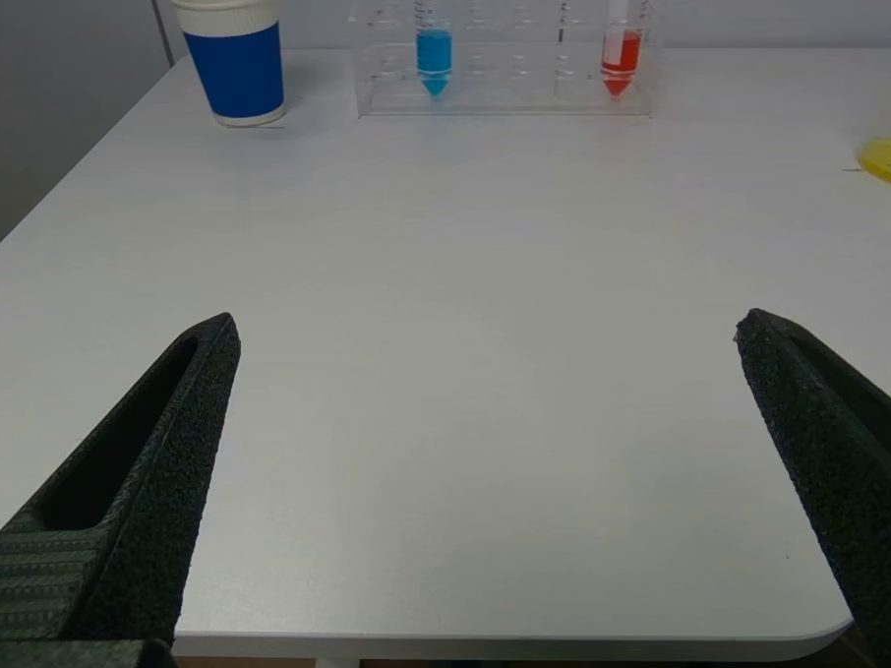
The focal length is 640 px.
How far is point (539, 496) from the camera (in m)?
0.250
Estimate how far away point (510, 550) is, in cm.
23.4
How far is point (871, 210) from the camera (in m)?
0.407
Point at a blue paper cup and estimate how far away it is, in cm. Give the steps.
Position in the image: (231, 72)
Edges: (195, 64), (280, 58)
Apparent size = √((280 − 195)² + (64 − 58)²) = 85 px
Physical size ≈ 6.4 cm
Depth = focal length × physical size ÷ apparent size = 640 × 6.4 ÷ 85 = 48.2 cm
